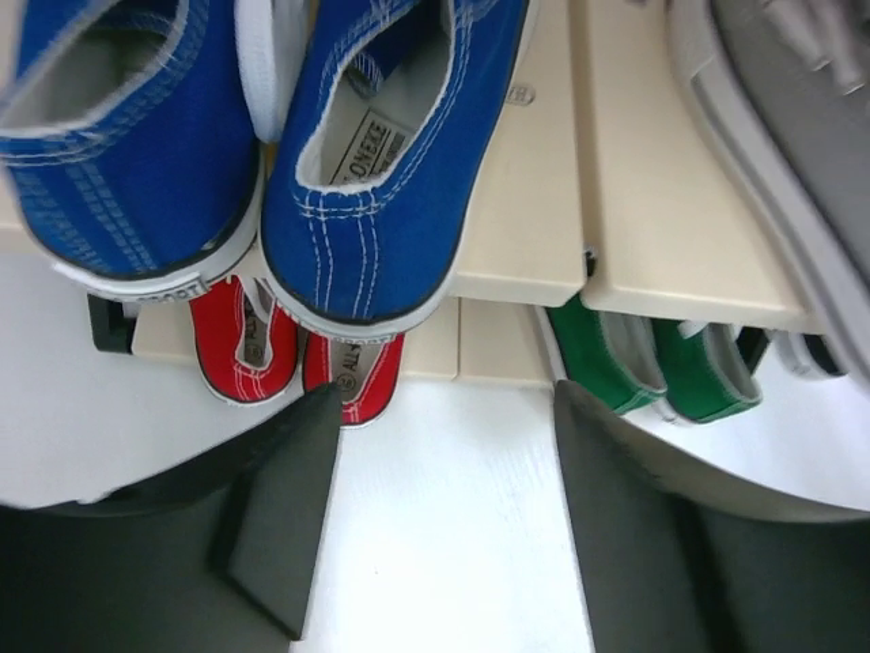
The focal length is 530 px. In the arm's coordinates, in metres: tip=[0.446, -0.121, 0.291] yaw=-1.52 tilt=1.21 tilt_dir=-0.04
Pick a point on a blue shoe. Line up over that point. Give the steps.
Blue shoe: at (373, 216)
Going straight down, the gripper lands at: (369, 466)
Gap right in the image ≈ -0.024 m
Gap up in the image ≈ 0.035 m
Image right, in the arm's axes = (cos(yaw), sin(yaw)) = (cos(-1.52), sin(-1.52)) = (0.051, -0.999)
Image up, in the arm's axes = (-sin(yaw), cos(yaw)) = (0.999, 0.051)
Move = gap right · image right + gap up · image up = -0.024 · (0.051, -0.999) + 0.035 · (0.999, 0.051) = (0.034, 0.026) m
Target = tip + move = (0.446, -0.121) + (0.034, 0.026) = (0.480, -0.095) m
Distance to move = √(0.034² + 0.026²) = 0.043 m
Already lined up (within 0.02 m)? 0.043 ≥ 0.02, so no
